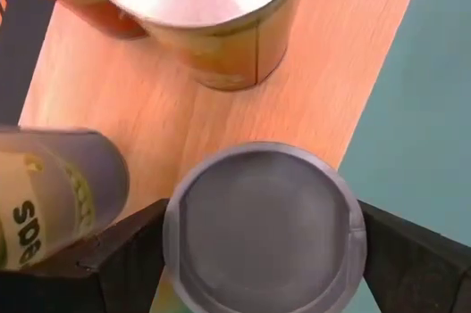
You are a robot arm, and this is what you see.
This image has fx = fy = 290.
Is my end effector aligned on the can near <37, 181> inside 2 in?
No
